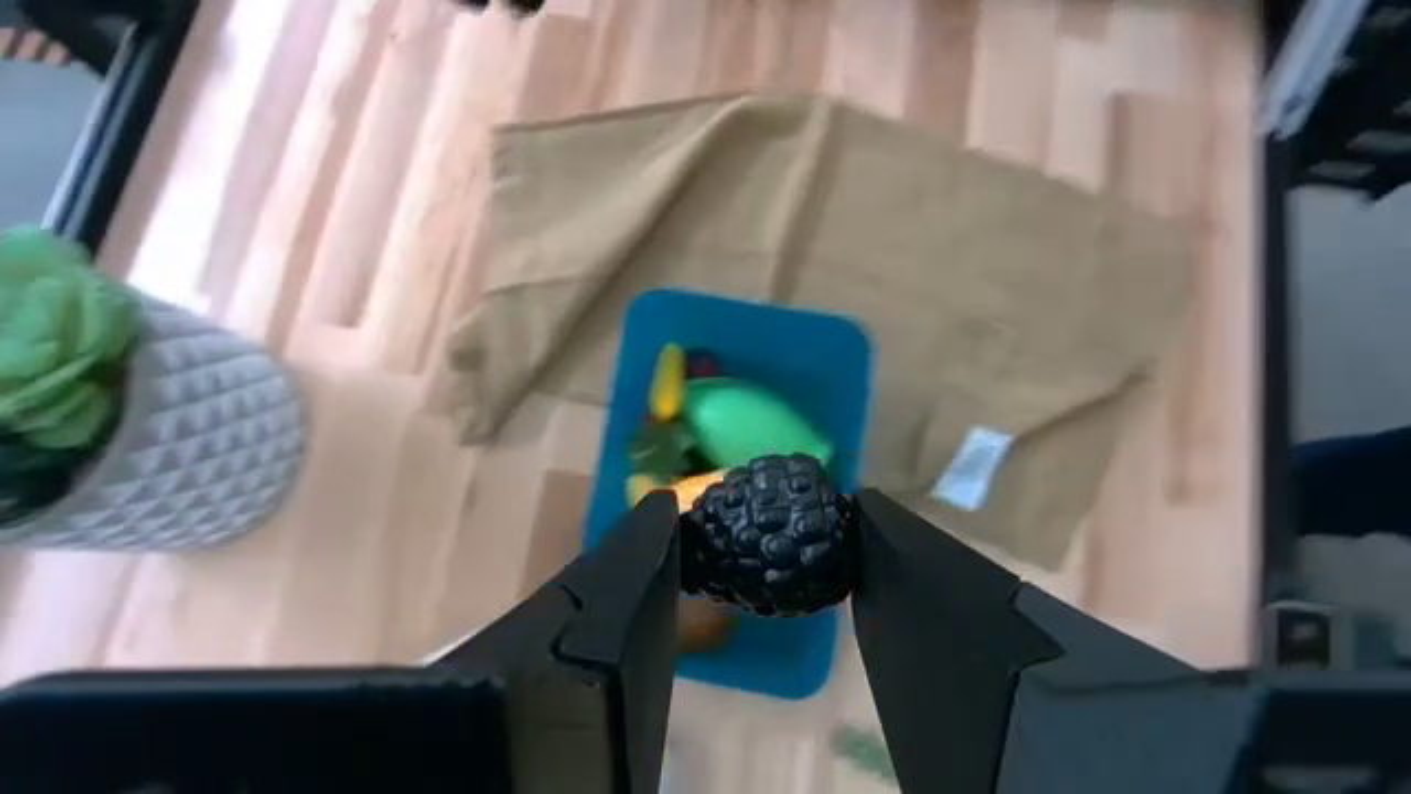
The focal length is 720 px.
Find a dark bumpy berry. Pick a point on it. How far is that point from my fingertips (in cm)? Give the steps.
Where the fingertips would meet: at (776, 528), depth ≈ 11.0 cm
Dark bumpy berry: at (766, 526), depth ≈ 10.1 cm
Forward = object depth - fingertip depth = 10.1 - 11.0 = -0.9 cm
Right of the fingertips ≈ -0.2 cm
Down from the fingertips ≈ -0.2 cm
Total distance = √(forward² + right² + down²) = √((-0.9)² + (-0.2)² + (-0.2)²) = 0.9 cm
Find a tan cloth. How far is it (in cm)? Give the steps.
Location: (777, 199)
Edges: (492, 236), (1141, 377)
Size in pixels = √((1141 - 492)² + (377 - 236)²) = 664 px
Physical size ≈ 39.7 cm
Distance from the camera = focal length · physical size / size in pixels = 720 · 39.7 / 664 = 43.0 cm
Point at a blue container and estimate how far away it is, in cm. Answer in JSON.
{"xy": [796, 351], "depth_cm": 39.1}
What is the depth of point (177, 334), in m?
0.332
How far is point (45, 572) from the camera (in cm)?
40.9
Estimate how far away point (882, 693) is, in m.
0.090
